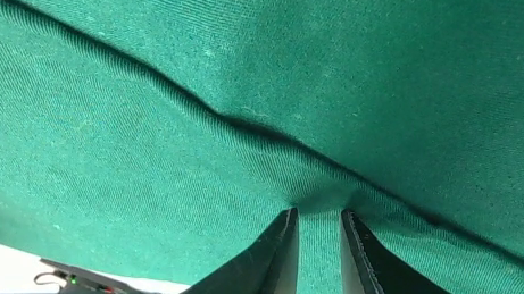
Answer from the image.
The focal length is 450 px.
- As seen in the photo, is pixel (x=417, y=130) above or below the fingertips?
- above
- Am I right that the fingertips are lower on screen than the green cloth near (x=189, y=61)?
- yes
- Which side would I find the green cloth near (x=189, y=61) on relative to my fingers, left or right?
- left
